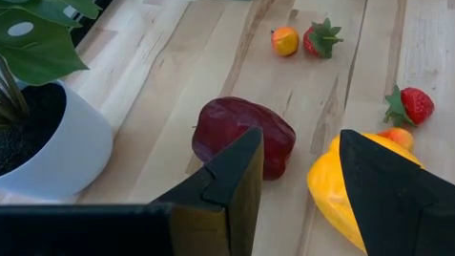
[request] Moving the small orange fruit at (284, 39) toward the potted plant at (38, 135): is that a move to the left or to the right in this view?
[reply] left
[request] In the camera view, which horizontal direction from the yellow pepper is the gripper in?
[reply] left
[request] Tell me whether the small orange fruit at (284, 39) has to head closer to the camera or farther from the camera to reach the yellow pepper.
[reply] closer
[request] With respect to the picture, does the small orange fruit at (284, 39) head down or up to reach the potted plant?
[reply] down
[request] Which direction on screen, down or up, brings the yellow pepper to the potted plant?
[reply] up
